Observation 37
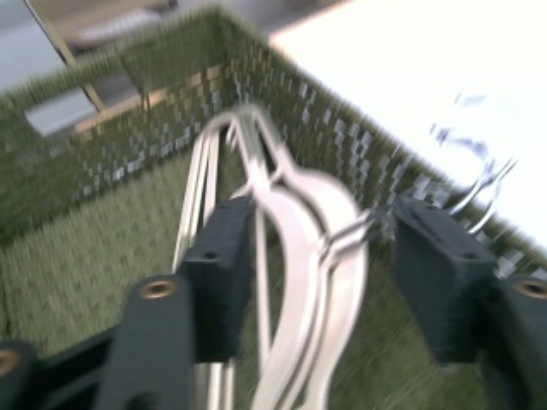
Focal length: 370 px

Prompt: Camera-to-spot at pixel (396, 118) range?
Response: approximately 0.367 meters

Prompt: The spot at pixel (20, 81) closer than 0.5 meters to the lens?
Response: no

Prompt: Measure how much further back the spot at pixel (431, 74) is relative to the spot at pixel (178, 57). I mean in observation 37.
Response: approximately 0.090 meters

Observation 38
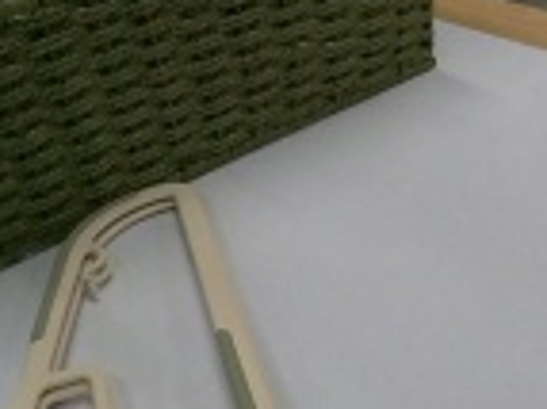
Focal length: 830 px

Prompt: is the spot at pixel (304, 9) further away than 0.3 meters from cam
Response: yes

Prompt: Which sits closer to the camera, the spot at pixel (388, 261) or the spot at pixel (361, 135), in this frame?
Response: the spot at pixel (388, 261)

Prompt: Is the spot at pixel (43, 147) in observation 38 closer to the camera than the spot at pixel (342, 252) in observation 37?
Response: no

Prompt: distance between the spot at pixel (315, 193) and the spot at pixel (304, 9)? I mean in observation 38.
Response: approximately 0.103 meters

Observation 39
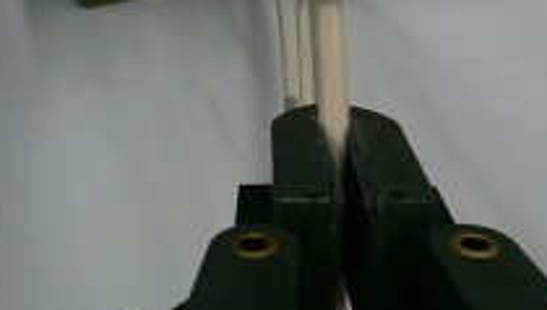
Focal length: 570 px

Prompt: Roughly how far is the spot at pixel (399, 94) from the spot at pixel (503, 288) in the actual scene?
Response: approximately 0.246 meters

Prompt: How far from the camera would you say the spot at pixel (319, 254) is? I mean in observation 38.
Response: approximately 0.385 meters

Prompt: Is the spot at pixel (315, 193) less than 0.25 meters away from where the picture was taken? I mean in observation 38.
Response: no

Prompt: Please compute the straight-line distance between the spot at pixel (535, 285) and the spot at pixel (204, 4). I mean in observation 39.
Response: approximately 0.311 meters

